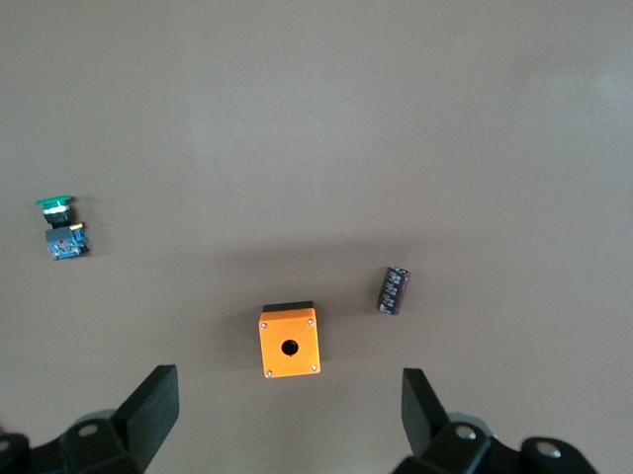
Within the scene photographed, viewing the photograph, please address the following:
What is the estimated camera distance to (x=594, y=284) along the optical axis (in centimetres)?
56.3

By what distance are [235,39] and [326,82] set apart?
0.411ft

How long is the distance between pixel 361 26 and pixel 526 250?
383mm

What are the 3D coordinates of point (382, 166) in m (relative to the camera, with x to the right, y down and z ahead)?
(0.085, -0.097, 0.516)

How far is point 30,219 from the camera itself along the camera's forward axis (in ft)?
1.648

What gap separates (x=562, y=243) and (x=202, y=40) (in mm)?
565

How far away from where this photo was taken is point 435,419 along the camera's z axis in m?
0.114

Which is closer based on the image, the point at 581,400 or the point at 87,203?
the point at 87,203

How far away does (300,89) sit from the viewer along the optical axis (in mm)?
493

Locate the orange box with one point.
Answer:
(289, 343)

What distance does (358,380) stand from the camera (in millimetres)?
569

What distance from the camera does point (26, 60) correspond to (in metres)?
0.469

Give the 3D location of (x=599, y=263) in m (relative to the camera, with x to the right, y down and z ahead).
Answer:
(0.413, 0.036, 0.558)

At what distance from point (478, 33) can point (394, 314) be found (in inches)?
15.28

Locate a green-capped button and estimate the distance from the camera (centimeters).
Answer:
(60, 231), 47.9 centimeters

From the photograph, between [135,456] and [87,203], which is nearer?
[135,456]

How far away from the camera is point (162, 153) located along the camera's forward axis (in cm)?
49.8

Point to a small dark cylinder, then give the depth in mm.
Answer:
(395, 291), 520 mm

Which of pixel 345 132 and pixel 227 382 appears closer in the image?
pixel 345 132

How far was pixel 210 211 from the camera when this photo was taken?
20.23 inches
